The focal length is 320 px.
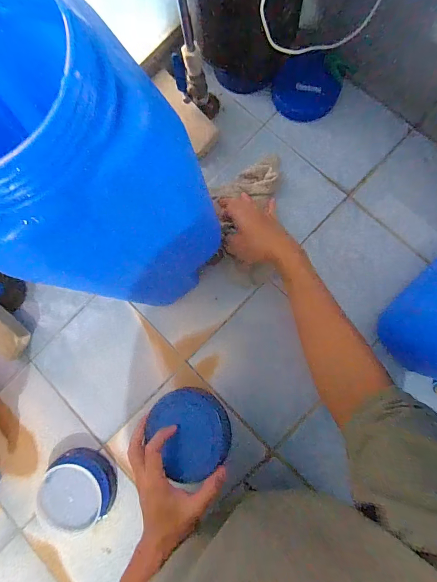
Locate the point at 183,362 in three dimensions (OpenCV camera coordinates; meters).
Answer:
(-0.060, 0.123, 0.546)

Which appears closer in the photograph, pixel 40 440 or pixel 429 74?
pixel 429 74

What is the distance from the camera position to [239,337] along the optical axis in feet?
1.795

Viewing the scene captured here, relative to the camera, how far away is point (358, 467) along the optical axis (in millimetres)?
322

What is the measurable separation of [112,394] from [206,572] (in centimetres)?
30.4

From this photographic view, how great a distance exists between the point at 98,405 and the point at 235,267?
1.105 feet

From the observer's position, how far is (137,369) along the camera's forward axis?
0.552 metres

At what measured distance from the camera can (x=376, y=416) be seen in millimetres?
334

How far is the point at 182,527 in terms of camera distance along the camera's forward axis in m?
0.384

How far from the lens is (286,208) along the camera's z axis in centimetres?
56.2

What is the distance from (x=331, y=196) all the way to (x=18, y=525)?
0.767 meters

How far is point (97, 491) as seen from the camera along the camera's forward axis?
50.7 cm

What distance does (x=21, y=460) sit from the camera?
1.791 ft

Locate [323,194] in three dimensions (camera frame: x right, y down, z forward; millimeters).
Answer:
(181, -168, 549)

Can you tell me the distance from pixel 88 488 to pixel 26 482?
0.388ft

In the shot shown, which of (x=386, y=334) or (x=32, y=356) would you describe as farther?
(x=32, y=356)

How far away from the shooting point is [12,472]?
21.25 inches

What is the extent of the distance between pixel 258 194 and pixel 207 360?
11.75 inches

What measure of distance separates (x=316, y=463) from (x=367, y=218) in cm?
40.6

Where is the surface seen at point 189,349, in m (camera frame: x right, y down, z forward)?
(-0.050, 0.101, 0.550)
